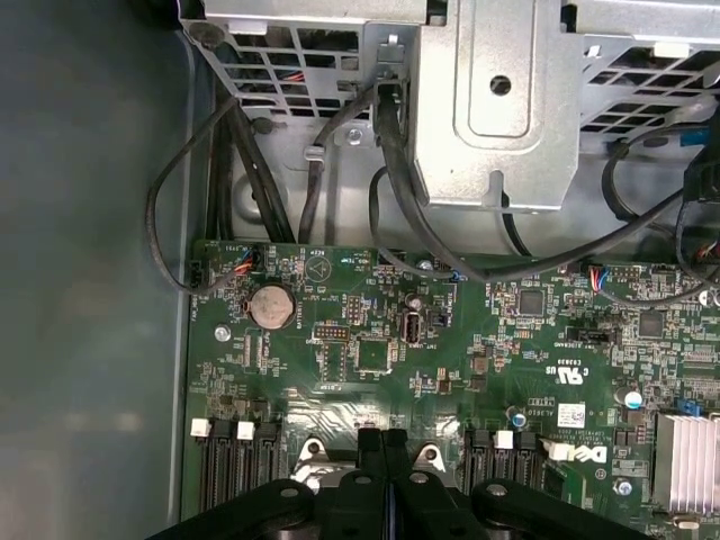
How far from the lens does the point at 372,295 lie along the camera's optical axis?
21.2 centimetres

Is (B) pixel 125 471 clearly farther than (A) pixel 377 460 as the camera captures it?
Yes

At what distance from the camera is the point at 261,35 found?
0.144 m

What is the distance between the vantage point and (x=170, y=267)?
193mm

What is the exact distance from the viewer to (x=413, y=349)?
0.212 meters

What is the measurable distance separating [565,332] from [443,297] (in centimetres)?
6.0

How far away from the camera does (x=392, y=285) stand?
0.212 meters

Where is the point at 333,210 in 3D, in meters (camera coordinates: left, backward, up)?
(0.012, -0.227, 0.033)

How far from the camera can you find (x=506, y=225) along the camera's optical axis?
21.7cm

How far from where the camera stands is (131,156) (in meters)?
0.157

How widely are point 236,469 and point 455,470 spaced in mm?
103

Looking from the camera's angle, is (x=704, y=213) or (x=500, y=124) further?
(x=704, y=213)

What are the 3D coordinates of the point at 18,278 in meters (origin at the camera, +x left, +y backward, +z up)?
(0.082, -0.107, -0.001)

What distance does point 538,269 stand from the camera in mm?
204

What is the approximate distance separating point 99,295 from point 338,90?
11.9 centimetres

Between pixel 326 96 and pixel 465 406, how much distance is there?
0.155m

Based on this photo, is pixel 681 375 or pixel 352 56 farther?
pixel 681 375

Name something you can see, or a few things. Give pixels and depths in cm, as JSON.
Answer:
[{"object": "metal drive cage", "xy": [495, 101], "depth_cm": 13.0}]
